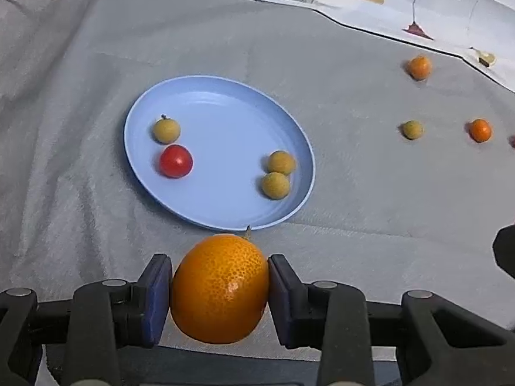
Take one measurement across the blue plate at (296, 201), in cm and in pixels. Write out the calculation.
True size: about 20.0 cm
Edges: (129, 110), (306, 199)
Apparent size = sqrt((306 - 129)^2 + (199 - 110)^2) = 198 px
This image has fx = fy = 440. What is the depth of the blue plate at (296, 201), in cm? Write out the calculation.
Distance = focal length * true size / apparent size = 440 * 20.0 / 198 = 44.4 cm
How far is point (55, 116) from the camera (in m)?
0.429
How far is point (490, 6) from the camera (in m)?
0.739
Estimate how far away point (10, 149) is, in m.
0.340
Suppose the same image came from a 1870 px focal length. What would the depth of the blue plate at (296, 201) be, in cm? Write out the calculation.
Distance = focal length * true size / apparent size = 1870 * 20.0 / 198 = 188.9 cm
